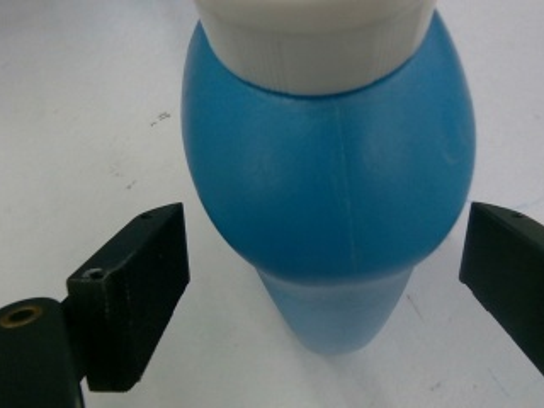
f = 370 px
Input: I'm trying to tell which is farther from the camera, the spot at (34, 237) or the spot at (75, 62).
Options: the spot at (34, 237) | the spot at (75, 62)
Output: the spot at (75, 62)
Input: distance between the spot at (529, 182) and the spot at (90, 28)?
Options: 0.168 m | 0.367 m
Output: 0.367 m
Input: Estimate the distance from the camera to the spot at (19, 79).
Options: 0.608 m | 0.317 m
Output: 0.317 m
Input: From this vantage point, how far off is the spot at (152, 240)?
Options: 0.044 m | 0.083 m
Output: 0.083 m
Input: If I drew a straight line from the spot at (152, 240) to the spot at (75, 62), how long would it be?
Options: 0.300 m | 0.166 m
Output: 0.300 m
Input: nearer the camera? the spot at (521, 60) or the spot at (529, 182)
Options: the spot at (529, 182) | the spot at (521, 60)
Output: the spot at (529, 182)
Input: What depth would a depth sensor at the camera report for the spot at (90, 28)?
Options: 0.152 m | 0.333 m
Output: 0.333 m
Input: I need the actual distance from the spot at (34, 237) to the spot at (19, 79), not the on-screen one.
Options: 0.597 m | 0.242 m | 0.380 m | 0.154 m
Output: 0.154 m
